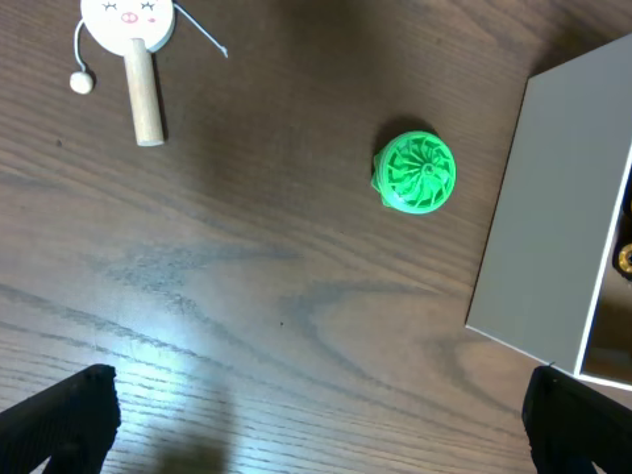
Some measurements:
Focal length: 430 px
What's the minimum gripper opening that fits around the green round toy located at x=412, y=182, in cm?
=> 5.0 centimetres
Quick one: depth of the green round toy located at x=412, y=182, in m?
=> 0.264 metres
